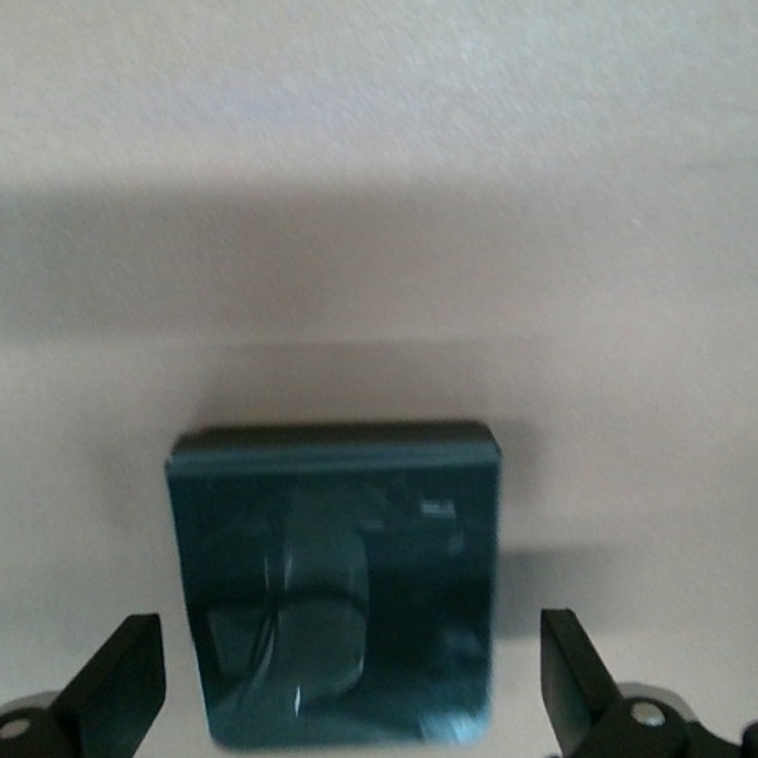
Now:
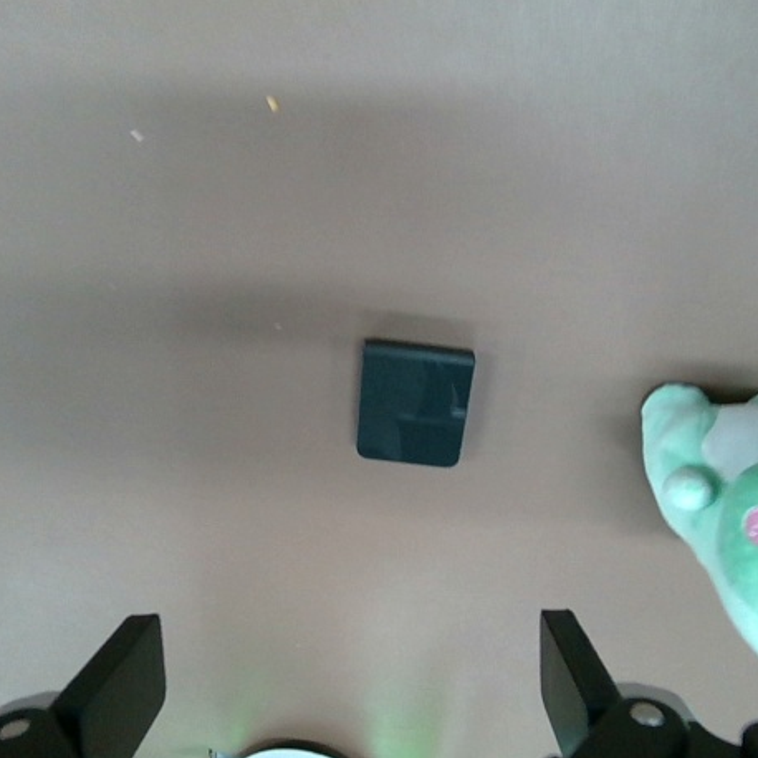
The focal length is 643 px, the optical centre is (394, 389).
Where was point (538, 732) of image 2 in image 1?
out of view
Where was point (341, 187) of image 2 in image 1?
out of view
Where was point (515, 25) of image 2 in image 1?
out of view
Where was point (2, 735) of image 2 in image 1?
on the gripper
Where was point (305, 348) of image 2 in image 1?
[7, 483]
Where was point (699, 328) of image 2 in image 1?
out of view
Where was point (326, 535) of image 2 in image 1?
out of view
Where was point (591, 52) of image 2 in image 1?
out of view
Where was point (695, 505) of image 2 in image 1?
out of view
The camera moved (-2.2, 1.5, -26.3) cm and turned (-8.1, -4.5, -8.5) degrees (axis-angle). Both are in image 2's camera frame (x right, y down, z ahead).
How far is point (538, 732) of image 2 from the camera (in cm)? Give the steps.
In image 1: out of view, so can't triangulate
Depth by eye ≈ 57.7 cm
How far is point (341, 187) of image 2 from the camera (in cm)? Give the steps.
In image 1: out of view, so can't triangulate
Depth by eye ≈ 37.1 cm
